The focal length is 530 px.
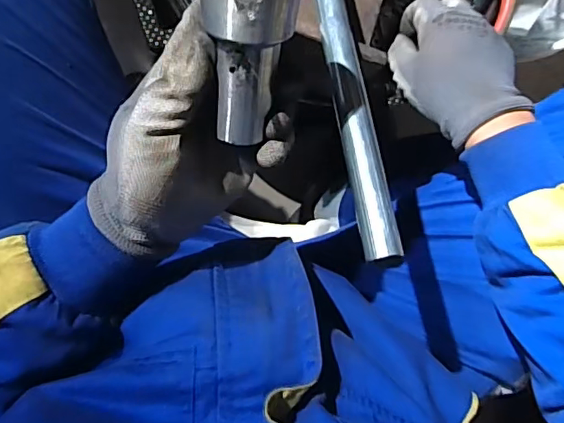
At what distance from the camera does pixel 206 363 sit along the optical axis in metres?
0.278

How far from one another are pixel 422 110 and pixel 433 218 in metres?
0.099

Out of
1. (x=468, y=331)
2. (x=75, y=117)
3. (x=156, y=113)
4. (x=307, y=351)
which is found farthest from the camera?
(x=468, y=331)

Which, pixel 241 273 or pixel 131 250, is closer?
pixel 131 250

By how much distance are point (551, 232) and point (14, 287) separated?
32.3cm

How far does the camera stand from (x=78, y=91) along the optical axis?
1.217 ft

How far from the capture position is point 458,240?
439 mm

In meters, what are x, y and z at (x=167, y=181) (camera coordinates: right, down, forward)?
(-0.059, -0.015, 0.267)

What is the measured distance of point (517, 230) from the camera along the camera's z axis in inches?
13.99

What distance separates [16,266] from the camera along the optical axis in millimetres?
282

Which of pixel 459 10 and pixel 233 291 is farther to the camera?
pixel 459 10

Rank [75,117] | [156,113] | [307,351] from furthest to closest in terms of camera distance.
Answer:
[75,117]
[307,351]
[156,113]

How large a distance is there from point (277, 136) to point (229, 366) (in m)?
0.124

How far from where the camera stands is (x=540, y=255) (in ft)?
1.133

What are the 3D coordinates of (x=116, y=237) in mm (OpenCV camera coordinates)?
(-91, 14, 287)

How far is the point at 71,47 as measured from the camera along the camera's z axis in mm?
368

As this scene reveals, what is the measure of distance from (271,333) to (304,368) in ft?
0.085

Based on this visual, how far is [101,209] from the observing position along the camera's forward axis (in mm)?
286

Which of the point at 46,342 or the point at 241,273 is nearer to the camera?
the point at 46,342

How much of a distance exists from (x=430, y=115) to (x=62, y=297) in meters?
0.290

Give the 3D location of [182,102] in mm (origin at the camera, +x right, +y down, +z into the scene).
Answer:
(-50, -54, 257)

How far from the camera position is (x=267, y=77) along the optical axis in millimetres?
268

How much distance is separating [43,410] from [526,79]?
0.900m
